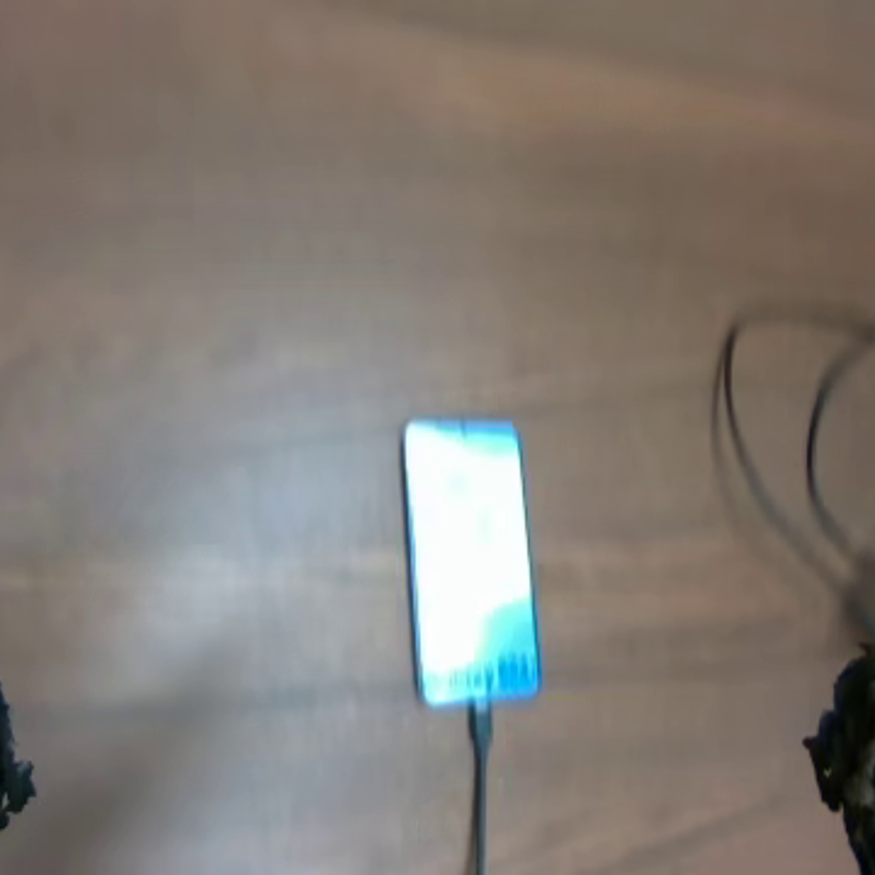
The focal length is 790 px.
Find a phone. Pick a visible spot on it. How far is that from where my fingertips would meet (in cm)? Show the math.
Where the fingertips would meet: at (390, 719), depth: about 9.5 cm
Phone: at (470, 538), depth: about 46.7 cm
Forward = object depth - fingertip depth = 46.7 - 9.5 = 37.2 cm
Right of the fingertips: about 4.3 cm
Down from the fingertips: about 2.4 cm
Distance = sqrt(forward^2 + right^2 + down^2) = sqrt(37.2^2 + 4.3^2 + 2.4^2) = 37.5 cm
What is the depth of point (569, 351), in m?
0.528
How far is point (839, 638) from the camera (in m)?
0.545
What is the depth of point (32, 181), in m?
0.442
